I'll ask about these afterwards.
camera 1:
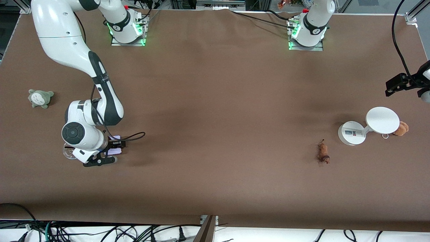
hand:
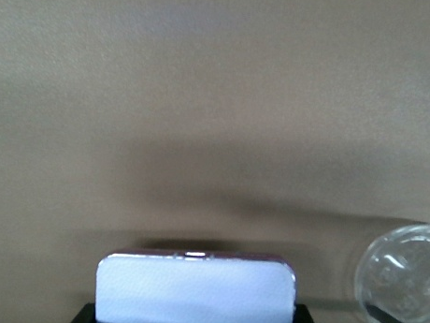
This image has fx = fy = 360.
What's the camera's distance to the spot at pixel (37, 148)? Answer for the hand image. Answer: Maybe 15.9cm.
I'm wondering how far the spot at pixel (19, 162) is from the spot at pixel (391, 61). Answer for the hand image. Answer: About 17.2cm, straight-line.
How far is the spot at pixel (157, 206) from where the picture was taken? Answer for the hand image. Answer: Depth: 16.6cm.
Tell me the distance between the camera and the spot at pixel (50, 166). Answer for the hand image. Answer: Depth: 16.0cm.
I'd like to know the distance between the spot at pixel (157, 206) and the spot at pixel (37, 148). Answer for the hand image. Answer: Straight line: 5.8cm.
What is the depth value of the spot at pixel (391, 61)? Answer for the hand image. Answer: Around 16.5cm.
